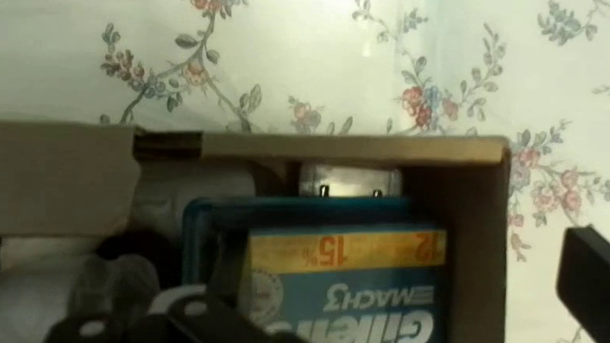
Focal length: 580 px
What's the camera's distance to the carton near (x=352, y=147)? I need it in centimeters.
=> 17.5
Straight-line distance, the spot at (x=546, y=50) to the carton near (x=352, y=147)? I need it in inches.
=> 6.5
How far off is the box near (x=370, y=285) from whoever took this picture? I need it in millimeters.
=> 205
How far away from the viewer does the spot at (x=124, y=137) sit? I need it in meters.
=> 0.158
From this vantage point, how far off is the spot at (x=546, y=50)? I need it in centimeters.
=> 28.9
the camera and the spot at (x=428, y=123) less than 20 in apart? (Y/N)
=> Y
